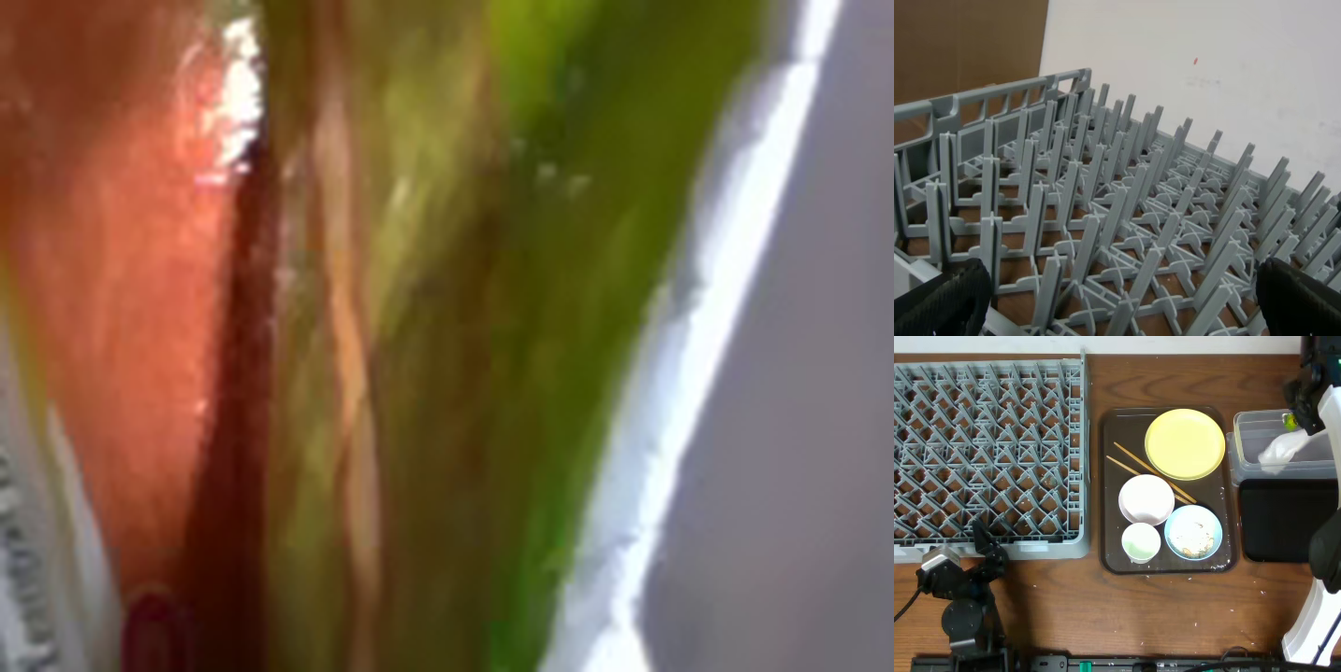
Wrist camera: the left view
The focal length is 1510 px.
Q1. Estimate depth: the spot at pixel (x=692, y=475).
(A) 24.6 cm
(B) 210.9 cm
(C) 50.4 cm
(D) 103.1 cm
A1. A

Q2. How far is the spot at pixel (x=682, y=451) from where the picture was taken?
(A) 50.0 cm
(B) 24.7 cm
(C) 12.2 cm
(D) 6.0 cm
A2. B

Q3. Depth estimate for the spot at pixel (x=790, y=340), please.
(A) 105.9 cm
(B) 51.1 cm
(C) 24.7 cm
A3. C

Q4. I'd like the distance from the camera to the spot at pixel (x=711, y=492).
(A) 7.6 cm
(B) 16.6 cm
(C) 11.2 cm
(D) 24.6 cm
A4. D

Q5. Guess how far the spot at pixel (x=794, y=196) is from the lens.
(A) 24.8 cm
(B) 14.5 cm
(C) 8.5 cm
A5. A

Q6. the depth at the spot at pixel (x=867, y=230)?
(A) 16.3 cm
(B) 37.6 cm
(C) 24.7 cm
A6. C

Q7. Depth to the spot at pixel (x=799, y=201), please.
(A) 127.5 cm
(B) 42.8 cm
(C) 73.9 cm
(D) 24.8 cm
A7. D

